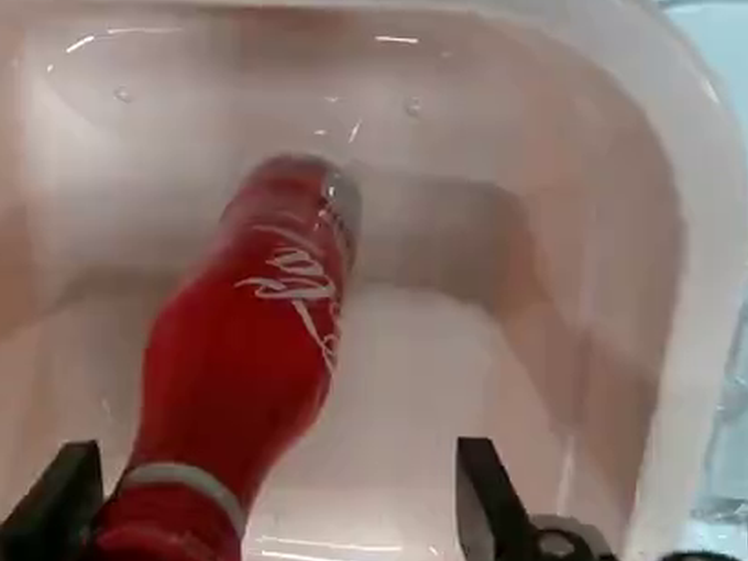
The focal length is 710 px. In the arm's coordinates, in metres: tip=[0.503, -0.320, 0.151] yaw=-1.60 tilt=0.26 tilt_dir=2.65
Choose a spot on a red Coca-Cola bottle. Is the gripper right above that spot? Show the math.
Red Coca-Cola bottle: pixel (241, 352)
Where the gripper would land: (284, 453)
Error right in the image ≈ -0.013 m
Error up in the image ≈ 0.015 m
Image right, in the arm's axes = (cos(yaw), sin(yaw)) = (cos(-1.60), sin(-1.60)) = (-0.029, -1.000)
Image up, in the arm's axes = (-sin(yaw), cos(yaw)) = (1.000, -0.029)
Move = error right × image right + error up × image up = -0.013 × (-0.029, -1.000) + 0.015 × (1.000, -0.029) = (0.015, 0.013) m
Goal = tip + move = (0.503, -0.320) + (0.015, 0.013) = (0.518, -0.307) m
Length of the move = √(0.015² + 0.013²) = 0.01985 m
Lined up (within 0.02 m)? 0.01985 < 0.02, so yes
